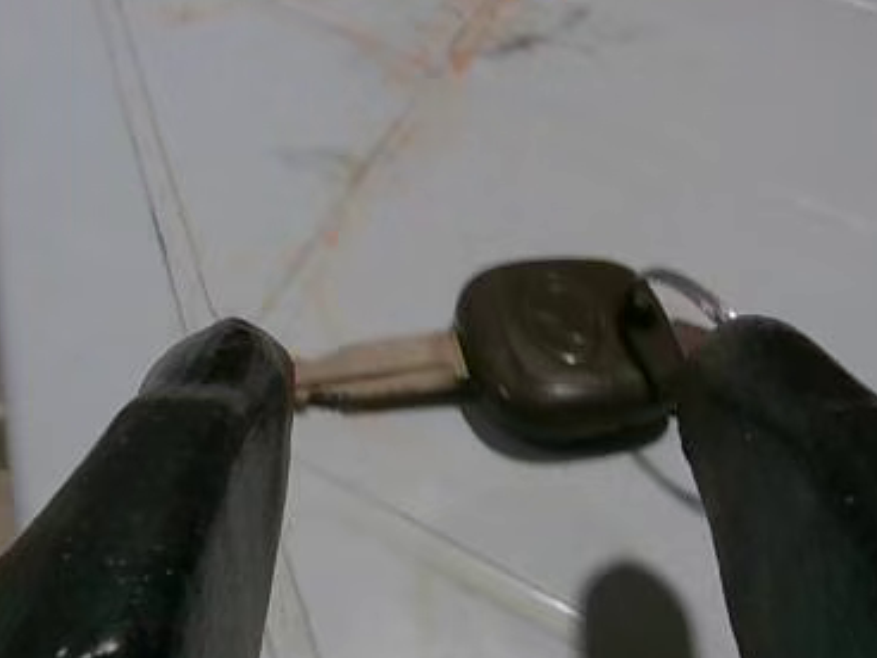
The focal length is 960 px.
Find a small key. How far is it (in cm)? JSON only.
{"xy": [561, 356], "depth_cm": 14.3}
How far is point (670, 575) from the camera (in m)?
0.130
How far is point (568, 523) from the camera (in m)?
0.134
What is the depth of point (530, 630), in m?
0.122
